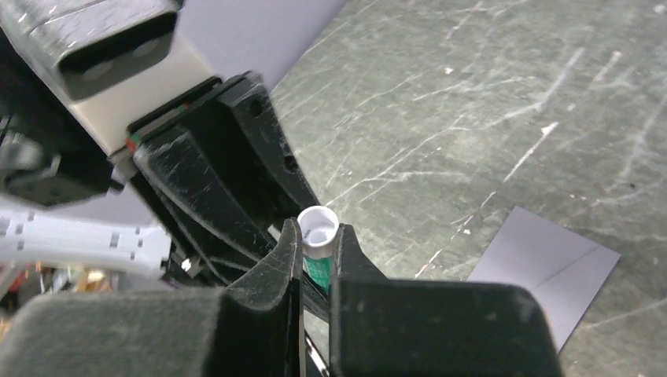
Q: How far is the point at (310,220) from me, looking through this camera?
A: 5.5 inches
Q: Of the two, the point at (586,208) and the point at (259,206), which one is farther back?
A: the point at (586,208)
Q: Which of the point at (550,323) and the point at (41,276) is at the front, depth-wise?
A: the point at (550,323)
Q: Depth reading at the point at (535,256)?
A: 15.0 inches
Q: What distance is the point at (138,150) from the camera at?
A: 5.2 inches
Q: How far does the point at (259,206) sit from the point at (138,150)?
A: 2.8 inches
